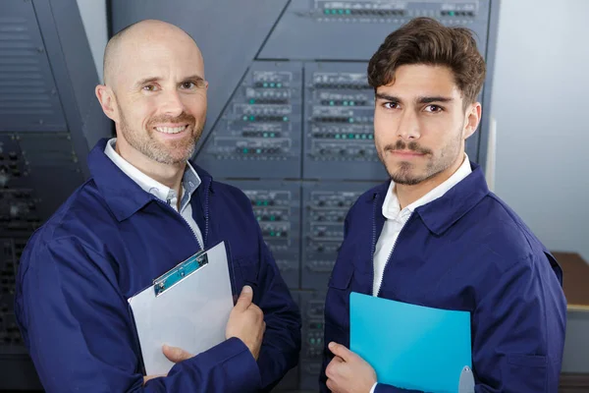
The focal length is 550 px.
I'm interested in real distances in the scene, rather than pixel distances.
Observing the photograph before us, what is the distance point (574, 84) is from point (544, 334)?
1.63 metres

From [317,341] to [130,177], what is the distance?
4.80 ft

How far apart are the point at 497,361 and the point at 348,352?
333mm

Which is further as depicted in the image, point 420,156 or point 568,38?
point 568,38

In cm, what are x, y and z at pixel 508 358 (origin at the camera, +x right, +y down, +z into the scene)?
(43, 32, 110)

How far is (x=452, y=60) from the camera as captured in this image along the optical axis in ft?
4.24

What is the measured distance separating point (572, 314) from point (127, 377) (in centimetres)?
178

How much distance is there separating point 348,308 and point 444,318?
1.13 feet

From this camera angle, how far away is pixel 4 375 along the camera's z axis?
2.49 m

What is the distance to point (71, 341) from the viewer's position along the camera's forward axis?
1.08 meters

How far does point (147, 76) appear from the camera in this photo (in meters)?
1.31

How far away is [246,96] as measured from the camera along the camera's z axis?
224 centimetres

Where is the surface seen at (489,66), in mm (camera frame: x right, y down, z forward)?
(771, -514, 2170)

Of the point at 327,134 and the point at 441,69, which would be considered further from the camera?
the point at 327,134

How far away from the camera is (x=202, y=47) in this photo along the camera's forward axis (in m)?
2.19

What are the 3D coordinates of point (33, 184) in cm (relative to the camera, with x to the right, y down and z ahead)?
(-107, -5, 225)

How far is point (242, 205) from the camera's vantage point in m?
1.58

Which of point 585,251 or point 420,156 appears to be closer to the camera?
point 420,156

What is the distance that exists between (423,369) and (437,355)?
5 centimetres

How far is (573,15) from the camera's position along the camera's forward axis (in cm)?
229

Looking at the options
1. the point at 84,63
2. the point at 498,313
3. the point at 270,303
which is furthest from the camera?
the point at 84,63

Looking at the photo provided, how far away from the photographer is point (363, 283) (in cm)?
139

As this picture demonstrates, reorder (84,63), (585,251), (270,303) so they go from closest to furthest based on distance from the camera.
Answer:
(270,303)
(84,63)
(585,251)
